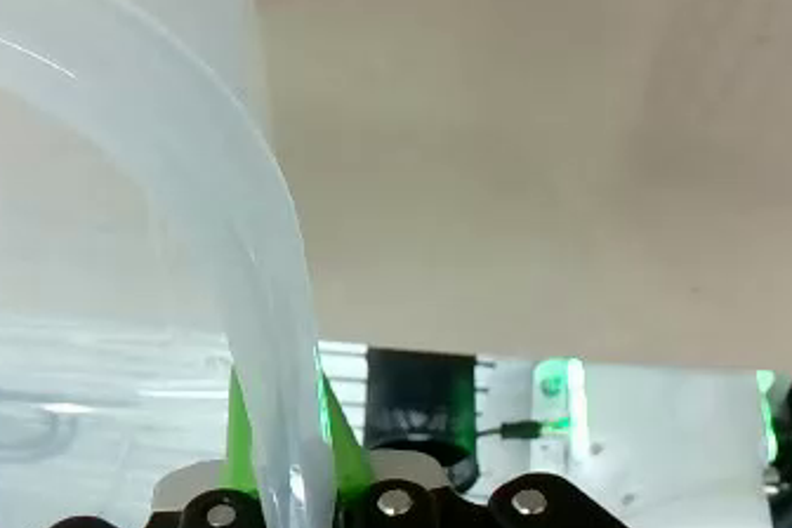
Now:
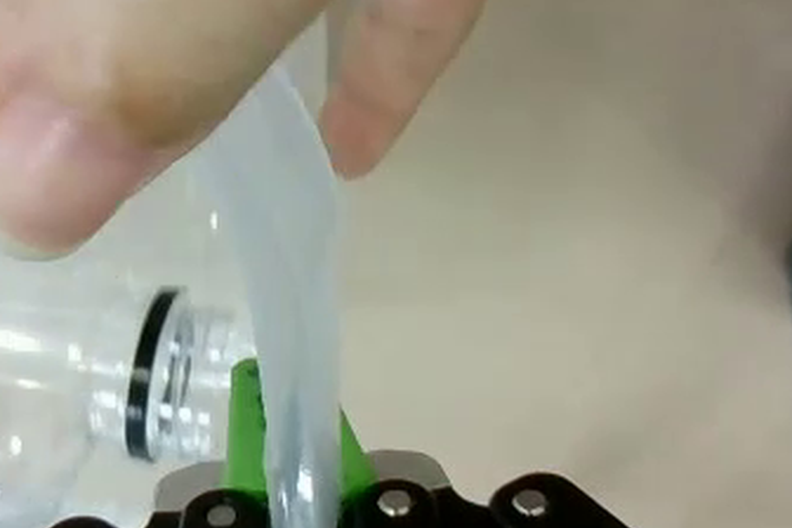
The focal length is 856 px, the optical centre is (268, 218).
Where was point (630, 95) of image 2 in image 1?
out of view
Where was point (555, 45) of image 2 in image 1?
out of view
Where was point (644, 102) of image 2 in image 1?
out of view
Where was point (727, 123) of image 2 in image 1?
out of view
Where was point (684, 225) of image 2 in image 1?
out of view
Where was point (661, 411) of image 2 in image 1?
[732, 18]
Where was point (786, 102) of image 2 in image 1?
out of view
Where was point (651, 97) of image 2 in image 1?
out of view
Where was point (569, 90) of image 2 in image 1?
out of view
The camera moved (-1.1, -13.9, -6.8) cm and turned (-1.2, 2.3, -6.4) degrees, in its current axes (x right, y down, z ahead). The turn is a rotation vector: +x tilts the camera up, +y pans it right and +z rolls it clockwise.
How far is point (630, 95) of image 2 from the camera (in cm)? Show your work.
Match in image 1: out of view, so can't triangulate
Estimated depth ≈ 24.3 cm
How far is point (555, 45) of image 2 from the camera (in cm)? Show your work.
Match in image 1: out of view, so can't triangulate
Estimated depth ≈ 23.8 cm
